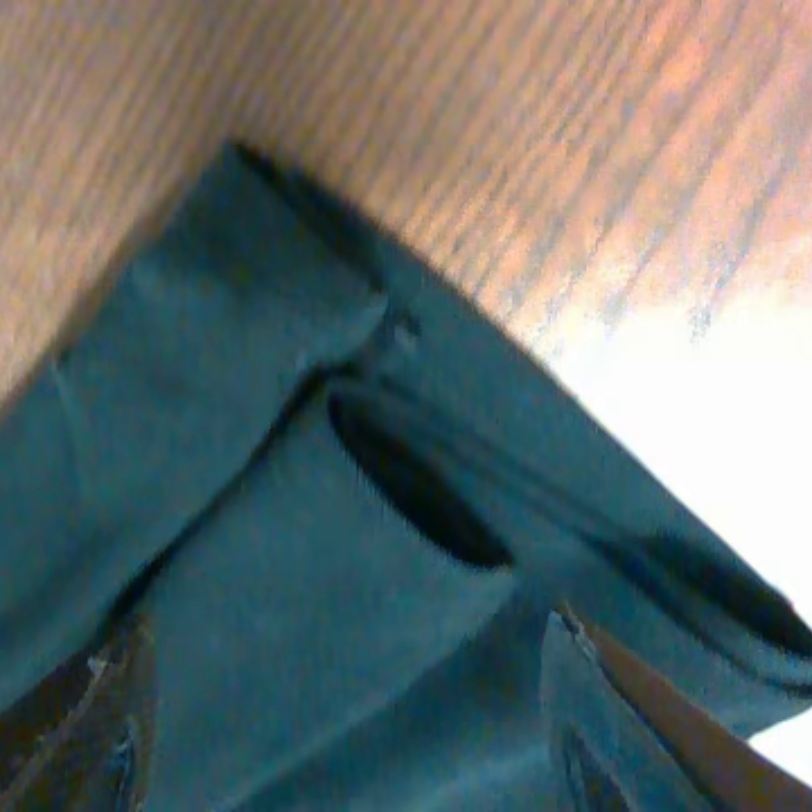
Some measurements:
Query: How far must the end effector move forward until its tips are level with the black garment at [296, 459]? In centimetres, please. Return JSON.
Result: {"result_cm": 7.4}
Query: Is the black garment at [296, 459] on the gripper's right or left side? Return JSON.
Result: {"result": "left"}
